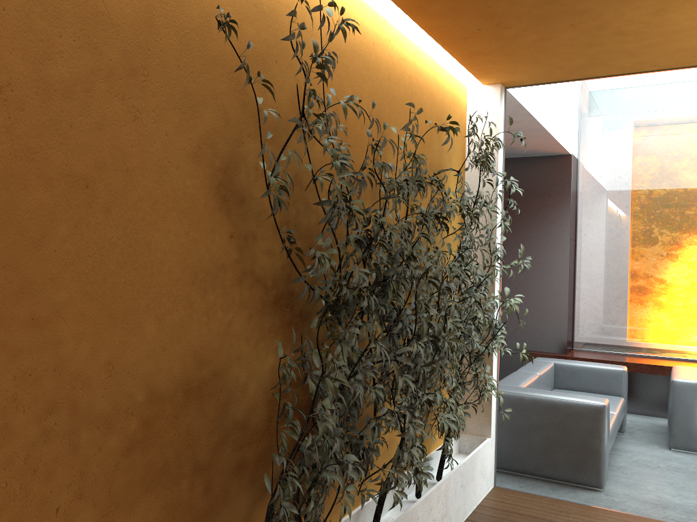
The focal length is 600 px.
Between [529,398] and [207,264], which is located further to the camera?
[529,398]

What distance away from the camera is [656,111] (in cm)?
719

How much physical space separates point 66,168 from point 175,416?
862mm

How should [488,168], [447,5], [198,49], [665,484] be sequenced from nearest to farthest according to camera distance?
[198,49] → [447,5] → [488,168] → [665,484]

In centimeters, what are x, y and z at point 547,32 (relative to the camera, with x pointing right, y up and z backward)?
(113, 129, -342)

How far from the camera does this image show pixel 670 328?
23.3ft

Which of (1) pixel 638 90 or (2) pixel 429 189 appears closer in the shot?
(2) pixel 429 189

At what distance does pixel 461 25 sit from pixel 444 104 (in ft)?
2.61

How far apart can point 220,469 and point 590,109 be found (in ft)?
22.7

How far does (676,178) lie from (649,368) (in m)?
2.26

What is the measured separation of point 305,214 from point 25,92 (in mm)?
1306

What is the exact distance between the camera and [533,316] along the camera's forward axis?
7397 mm

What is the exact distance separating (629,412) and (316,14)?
6.07m

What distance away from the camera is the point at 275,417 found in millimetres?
2472

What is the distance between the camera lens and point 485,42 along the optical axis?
3.59 m

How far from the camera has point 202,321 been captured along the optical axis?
2082 millimetres

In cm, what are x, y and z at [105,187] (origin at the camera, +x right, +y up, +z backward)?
(-69, 21, -172)

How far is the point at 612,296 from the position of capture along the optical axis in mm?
7403

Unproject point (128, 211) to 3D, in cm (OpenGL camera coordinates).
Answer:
(-65, 15, -179)

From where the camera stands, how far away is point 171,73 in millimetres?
1930

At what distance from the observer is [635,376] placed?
685 centimetres

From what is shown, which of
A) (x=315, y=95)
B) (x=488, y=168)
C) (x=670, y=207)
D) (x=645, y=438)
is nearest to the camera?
(x=315, y=95)

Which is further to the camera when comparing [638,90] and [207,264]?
[638,90]
